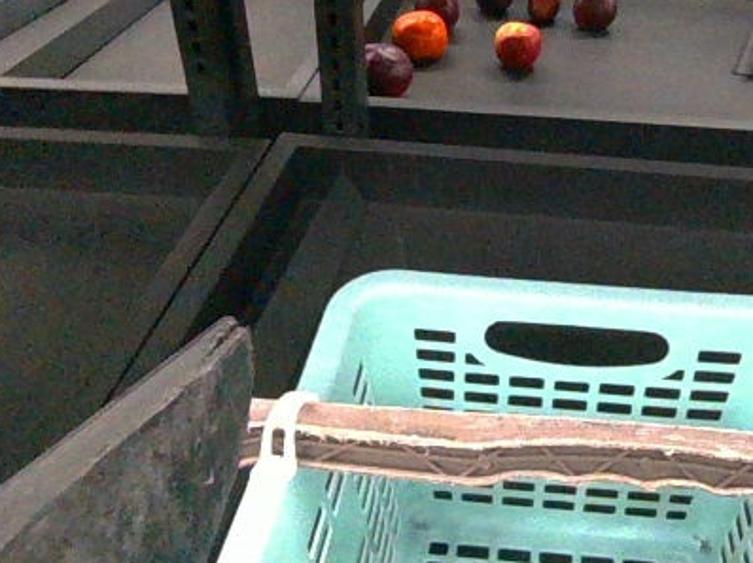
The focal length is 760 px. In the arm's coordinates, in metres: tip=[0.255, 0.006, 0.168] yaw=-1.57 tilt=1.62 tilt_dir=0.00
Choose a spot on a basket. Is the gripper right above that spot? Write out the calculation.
Basket: pixel (326, 550)
Spot straight below the gripper: below the picture
Offset right in the picture: about -0.079 m
Offset up in the picture: about 0.159 m
Picture right, in the arm's axes = (cos(yaw), sin(yaw)) = (cos(-1.57), sin(-1.57)) = (0.001, -1.000)
Picture up, in the arm's axes = (-sin(yaw), cos(yaw)) = (1.000, 0.001)
Move = offset right * picture right + offset up * picture up = -0.079 * (0.001, -1.000) + 0.159 * (1.000, 0.001) = (0.159, 0.079) m
Goal = tip + move = (0.255, 0.006) + (0.159, 0.079) = (0.414, 0.085) m
Length of the move = sqrt(0.159^2 + 0.079^2) = 0.178 m
Lined up (within 0.02 m)? 0.178 >= 0.02, so no
